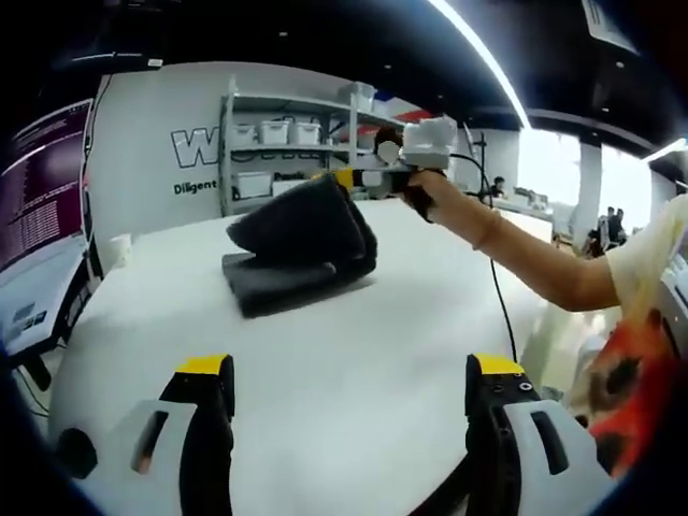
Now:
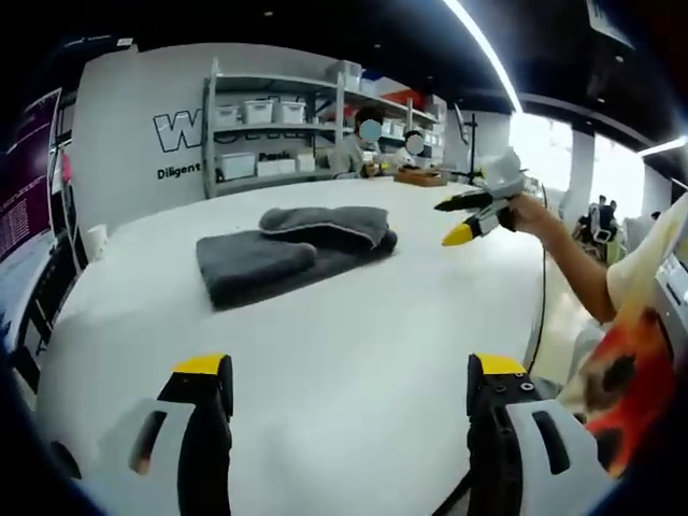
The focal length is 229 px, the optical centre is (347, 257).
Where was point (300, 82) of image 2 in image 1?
[314, 103]
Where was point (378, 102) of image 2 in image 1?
[391, 123]
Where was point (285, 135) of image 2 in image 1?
[300, 156]
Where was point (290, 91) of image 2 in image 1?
[305, 112]
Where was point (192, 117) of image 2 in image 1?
[209, 135]
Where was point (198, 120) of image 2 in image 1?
[215, 138]
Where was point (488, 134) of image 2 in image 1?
[497, 153]
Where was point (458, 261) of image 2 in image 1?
[464, 278]
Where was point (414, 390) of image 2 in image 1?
[420, 385]
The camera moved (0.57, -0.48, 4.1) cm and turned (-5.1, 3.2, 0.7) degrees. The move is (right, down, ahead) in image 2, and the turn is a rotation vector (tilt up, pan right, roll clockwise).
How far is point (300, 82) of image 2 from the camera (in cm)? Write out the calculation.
Same point in image 1: (314, 103)
Lens distortion: too large to triangulate
Depth ≈ 193.0 cm
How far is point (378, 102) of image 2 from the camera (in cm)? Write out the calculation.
Same point in image 1: (391, 123)
Lens distortion: too large to triangulate
Depth ≈ 284.2 cm
